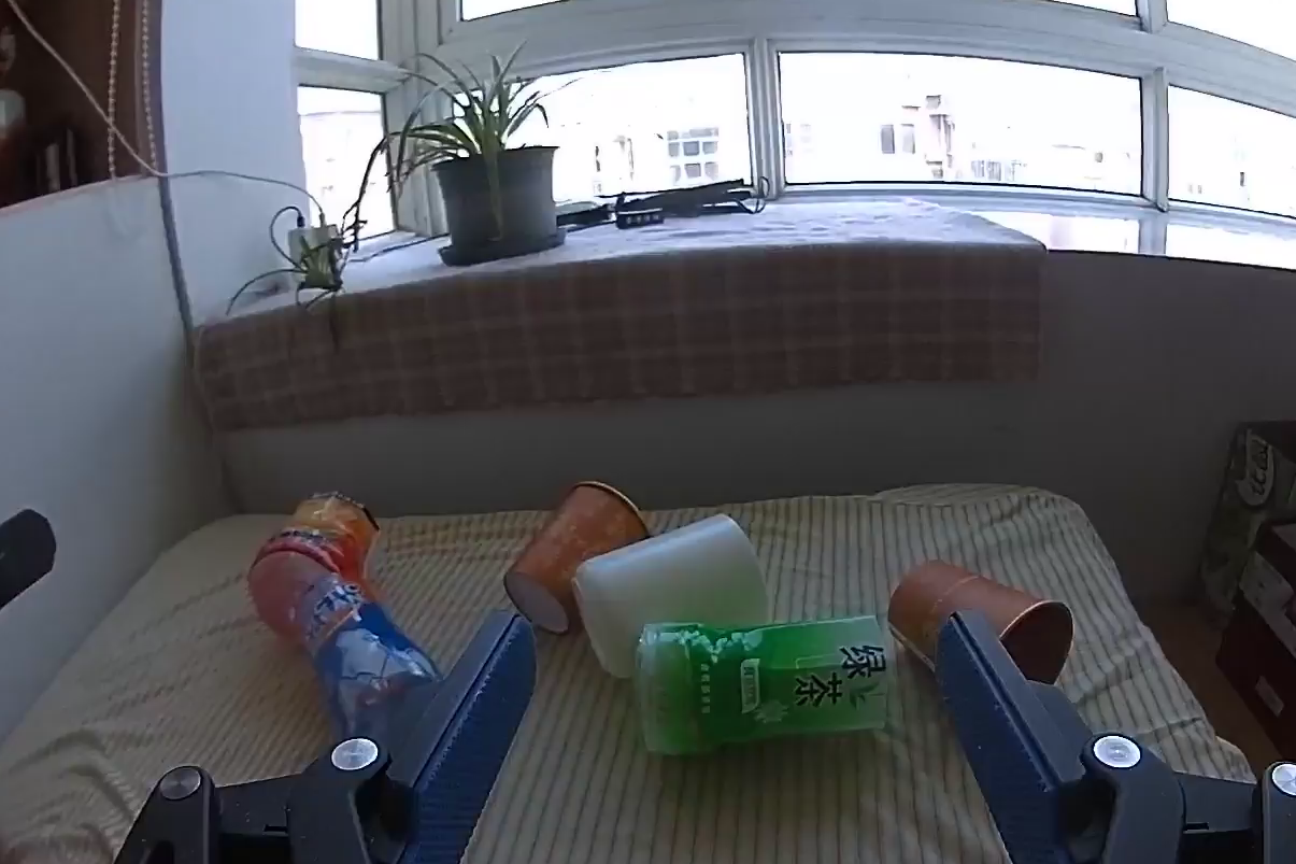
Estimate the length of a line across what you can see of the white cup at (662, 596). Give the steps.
Actual size ≈ 10.1 cm
Opposite edges: (585, 628), (756, 558)
Size in the image = √((756 − 585)² + (628 − 558)²) = 185 px
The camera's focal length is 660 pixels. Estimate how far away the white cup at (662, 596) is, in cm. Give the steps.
Depth = focal length × actual size / size in the image = 660 × 10.1 / 185 = 36.0 cm
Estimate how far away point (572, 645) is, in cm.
39.0
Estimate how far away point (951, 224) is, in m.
0.659
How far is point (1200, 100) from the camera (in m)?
1.134
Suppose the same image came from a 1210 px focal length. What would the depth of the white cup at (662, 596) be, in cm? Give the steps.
Depth = focal length × actual size / size in the image = 1210 × 10.1 / 185 = 66.1 cm
